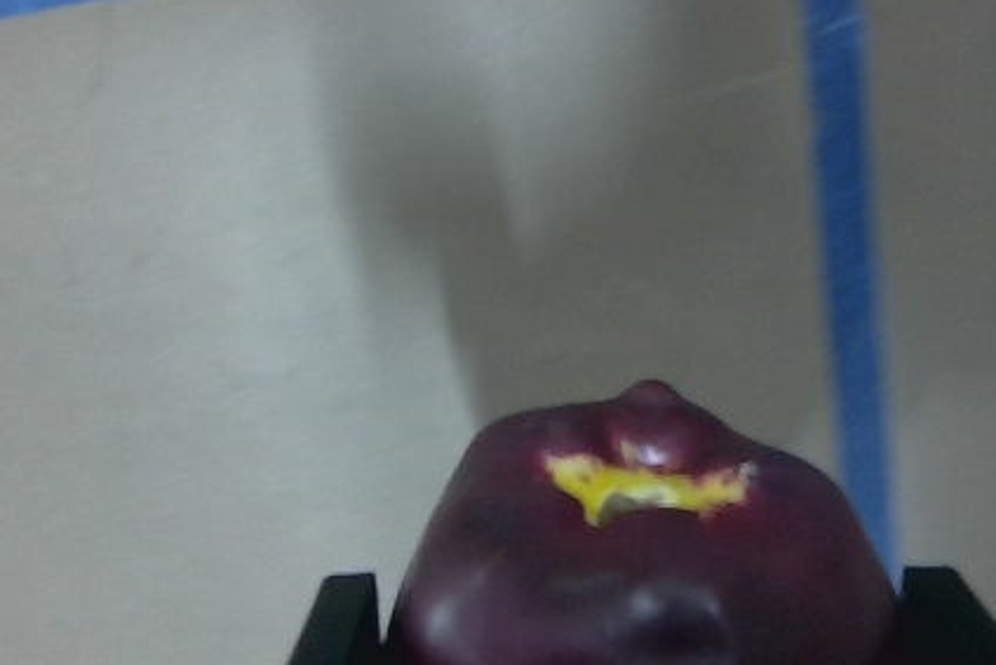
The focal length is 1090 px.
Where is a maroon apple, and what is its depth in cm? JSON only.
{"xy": [647, 595], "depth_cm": 13.3}
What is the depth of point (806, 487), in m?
0.157
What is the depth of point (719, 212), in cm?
20.0
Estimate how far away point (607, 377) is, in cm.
21.0
